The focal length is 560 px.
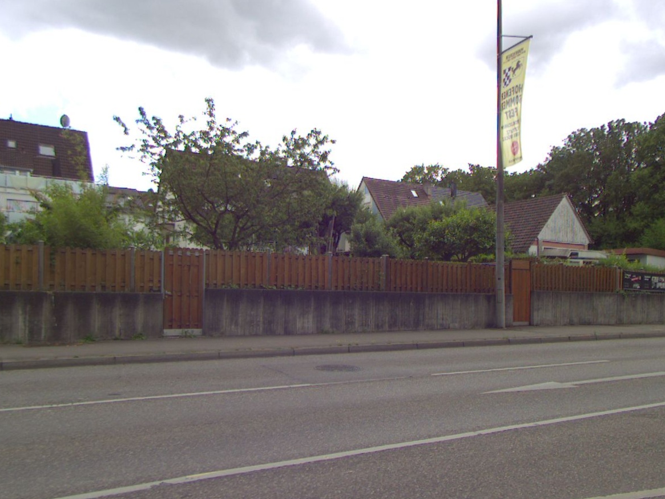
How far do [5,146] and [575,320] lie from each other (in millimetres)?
40061

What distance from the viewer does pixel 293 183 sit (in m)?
19.4

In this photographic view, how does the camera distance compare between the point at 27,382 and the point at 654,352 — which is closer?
the point at 27,382

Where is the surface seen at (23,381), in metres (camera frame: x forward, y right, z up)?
(7.59, -4.27, -1.75)

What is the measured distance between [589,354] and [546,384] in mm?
4407

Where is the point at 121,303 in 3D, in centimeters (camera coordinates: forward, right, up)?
(1244, -472, -117)

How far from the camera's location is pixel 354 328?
620 inches

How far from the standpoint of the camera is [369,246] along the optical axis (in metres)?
21.2

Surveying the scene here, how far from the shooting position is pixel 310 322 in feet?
49.2

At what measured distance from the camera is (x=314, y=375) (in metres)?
8.63

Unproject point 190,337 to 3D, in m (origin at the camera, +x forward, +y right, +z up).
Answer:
(12.62, -3.22, -1.91)

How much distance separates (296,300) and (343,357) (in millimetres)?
4354

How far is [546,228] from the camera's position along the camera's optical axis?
4541 centimetres

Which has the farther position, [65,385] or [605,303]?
[605,303]

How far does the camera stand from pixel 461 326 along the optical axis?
1710 cm

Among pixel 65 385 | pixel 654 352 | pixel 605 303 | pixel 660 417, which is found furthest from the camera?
pixel 605 303

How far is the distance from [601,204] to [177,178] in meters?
63.0

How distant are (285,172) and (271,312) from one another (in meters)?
5.12

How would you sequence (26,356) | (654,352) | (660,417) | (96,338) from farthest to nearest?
(654,352) > (96,338) > (26,356) > (660,417)

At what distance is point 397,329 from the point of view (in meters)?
15.4

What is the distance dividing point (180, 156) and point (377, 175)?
154 feet

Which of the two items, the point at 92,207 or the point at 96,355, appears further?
the point at 92,207

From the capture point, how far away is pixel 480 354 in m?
11.7
